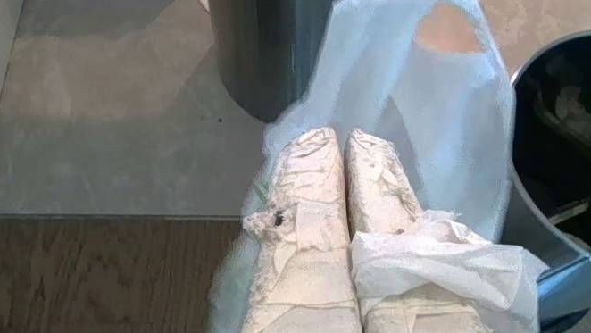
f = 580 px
Prompt: Which has more distance from the camera: the spot at pixel (146, 325) or the spot at pixel (111, 108)?
Response: the spot at pixel (111, 108)

Prompt: Estimate the camera's range to the spot at pixel (113, 4).
Response: approx. 86.9 centimetres

Prompt: Figure out whether the spot at pixel (149, 230) or the spot at pixel (17, 30) is nearer the camera.
Response: the spot at pixel (149, 230)

Prompt: How far apart are the spot at pixel (146, 325) and the spot at pixel (112, 139) in real space, point to point?
Response: approx. 25.3 centimetres

Prompt: I'd like the distance from the camera to the spot at pixel (112, 139).
Response: approx. 77.4 centimetres

Prompt: what depth is the spot at pixel (187, 234) at
Response: approx. 72.0 centimetres

